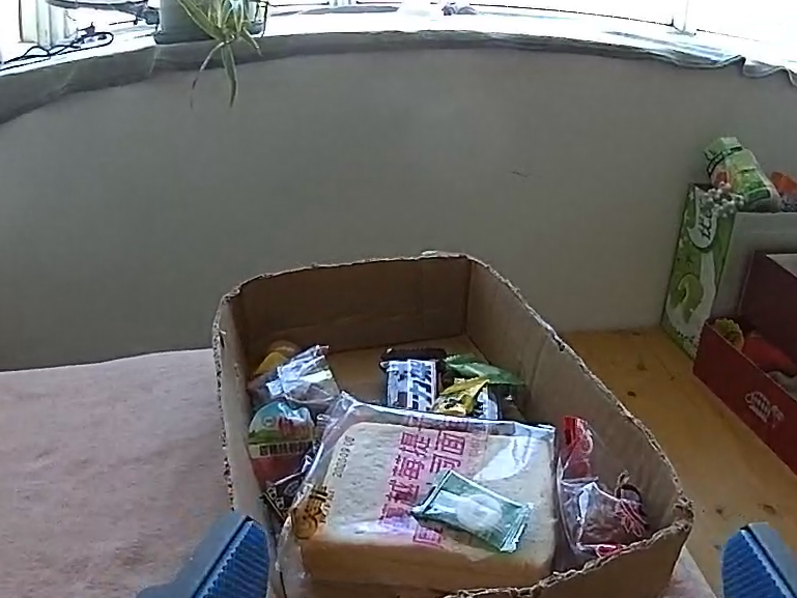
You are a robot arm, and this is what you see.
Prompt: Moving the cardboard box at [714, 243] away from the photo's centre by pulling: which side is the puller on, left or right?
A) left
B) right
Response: B

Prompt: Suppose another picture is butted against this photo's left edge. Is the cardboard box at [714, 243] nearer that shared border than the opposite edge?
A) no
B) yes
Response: A

